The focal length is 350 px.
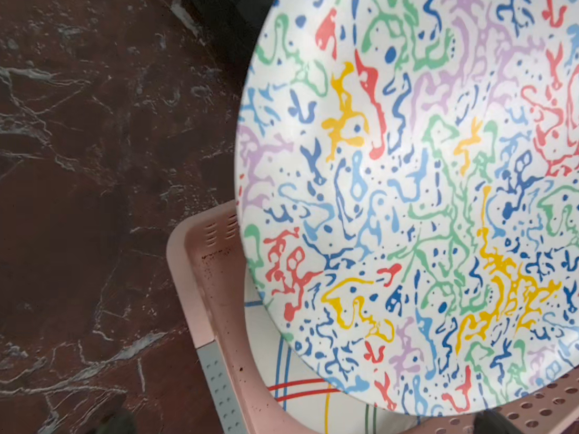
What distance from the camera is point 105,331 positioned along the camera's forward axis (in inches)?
10.09

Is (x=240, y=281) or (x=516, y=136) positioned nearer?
(x=516, y=136)

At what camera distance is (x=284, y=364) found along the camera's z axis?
238mm

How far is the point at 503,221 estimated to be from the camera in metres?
0.179

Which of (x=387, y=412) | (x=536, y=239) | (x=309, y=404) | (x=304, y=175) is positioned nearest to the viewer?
(x=304, y=175)

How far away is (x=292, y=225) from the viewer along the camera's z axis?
0.509ft

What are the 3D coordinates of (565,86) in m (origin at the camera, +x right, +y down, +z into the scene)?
(0.131, -0.058, 0.164)

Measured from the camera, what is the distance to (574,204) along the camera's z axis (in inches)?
7.26

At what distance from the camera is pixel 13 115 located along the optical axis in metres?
0.276

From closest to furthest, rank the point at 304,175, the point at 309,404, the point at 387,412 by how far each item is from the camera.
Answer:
1. the point at 304,175
2. the point at 309,404
3. the point at 387,412

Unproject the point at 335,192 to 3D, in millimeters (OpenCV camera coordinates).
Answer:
(21, -10, 157)

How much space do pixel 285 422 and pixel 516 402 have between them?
182mm

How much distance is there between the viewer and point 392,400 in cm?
18.3

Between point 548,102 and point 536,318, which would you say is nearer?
point 548,102

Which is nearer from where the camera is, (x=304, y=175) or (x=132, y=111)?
(x=304, y=175)

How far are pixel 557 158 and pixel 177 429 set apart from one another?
0.931ft

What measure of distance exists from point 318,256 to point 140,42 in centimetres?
25.8

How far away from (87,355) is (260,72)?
22.5 cm

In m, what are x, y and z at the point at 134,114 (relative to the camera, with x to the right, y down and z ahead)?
(-0.127, -0.078, 0.297)

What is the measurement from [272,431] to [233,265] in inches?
4.77

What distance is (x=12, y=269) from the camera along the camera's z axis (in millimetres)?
253

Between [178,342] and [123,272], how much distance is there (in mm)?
64

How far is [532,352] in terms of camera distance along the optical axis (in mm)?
202
